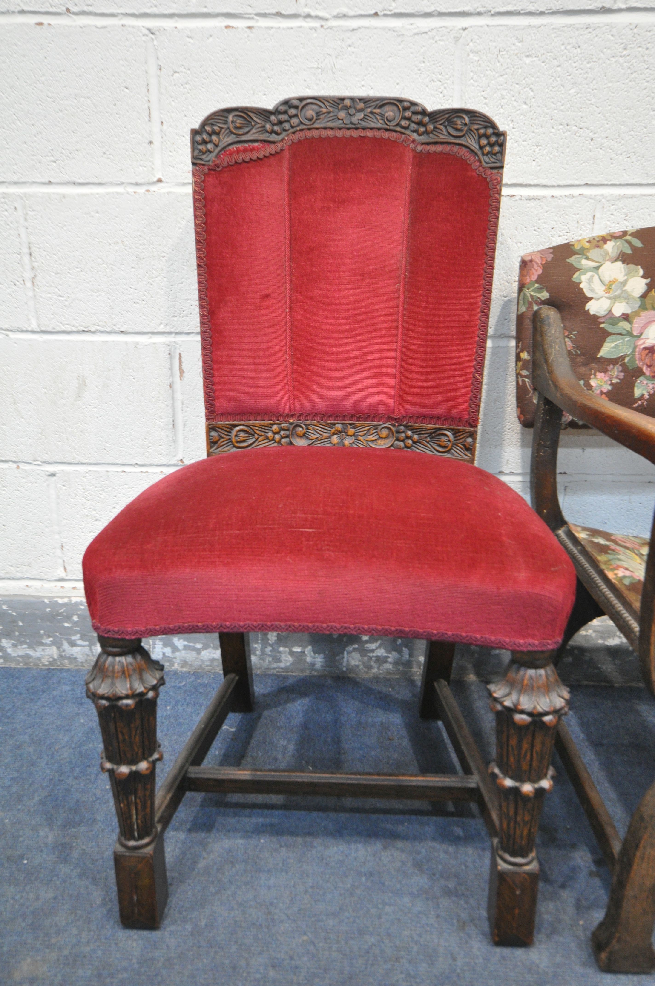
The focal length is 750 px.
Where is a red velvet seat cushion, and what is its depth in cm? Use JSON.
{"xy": [332, 553], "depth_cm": 73.9}
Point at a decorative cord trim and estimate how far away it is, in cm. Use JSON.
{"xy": [320, 627], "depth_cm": 75.6}
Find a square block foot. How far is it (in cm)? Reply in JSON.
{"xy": [512, 900], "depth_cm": 84.7}
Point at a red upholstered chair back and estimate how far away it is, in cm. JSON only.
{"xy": [345, 269], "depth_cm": 100.6}
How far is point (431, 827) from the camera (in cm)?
103.6
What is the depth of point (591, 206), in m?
1.181
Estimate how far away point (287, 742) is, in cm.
119.5
